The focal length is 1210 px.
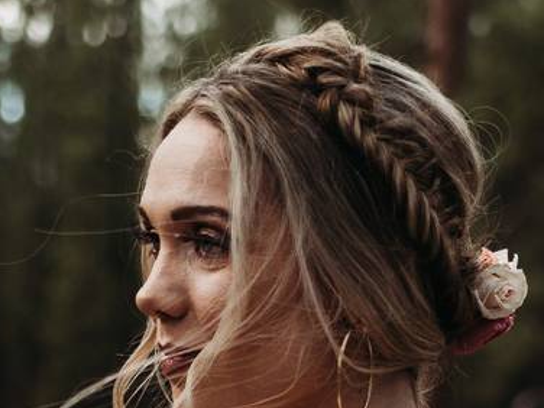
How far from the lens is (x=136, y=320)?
28.6m

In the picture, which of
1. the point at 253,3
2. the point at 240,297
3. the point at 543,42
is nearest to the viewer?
the point at 240,297

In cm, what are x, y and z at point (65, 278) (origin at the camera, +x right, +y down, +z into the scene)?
(-526, 191, 3066)

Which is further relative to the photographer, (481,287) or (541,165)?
(541,165)

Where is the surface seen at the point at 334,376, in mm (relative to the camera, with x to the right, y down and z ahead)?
(85, 237, 1676)

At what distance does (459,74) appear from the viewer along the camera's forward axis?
9361 mm

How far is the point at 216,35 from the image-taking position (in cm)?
2888

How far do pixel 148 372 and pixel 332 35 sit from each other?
68cm

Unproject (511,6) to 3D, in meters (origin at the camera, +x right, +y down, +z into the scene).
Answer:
(2.74, -2.28, 14.51)

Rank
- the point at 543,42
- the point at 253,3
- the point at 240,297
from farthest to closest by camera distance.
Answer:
the point at 253,3 > the point at 543,42 > the point at 240,297

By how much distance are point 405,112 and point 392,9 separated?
66.9 ft

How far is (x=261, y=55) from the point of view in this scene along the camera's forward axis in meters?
1.88

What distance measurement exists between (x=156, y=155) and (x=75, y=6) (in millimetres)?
29304

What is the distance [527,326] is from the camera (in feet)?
95.6

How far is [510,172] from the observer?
1462 centimetres

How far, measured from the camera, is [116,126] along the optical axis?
99.4 feet

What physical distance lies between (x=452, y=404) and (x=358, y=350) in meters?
5.60

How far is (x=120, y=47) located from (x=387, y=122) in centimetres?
2844

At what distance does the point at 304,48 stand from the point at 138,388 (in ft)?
2.02

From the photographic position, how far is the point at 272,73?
1791 millimetres

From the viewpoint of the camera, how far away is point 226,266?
1.65 m

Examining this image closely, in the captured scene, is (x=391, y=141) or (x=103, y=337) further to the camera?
(x=103, y=337)
